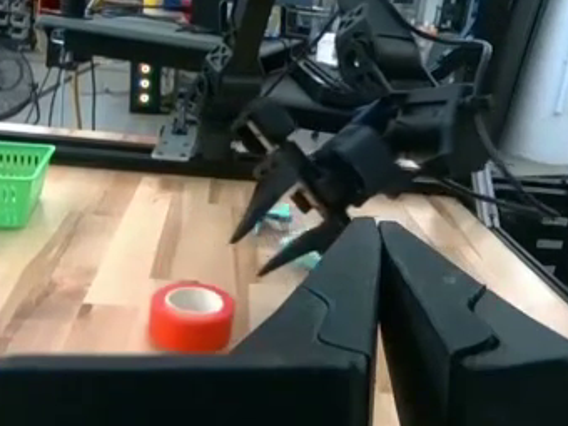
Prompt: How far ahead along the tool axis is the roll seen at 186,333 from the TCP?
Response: 8.0 in

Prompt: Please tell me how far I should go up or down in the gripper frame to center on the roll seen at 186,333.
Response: down 7.3 in

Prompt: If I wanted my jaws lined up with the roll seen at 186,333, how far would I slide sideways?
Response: left 4.2 in

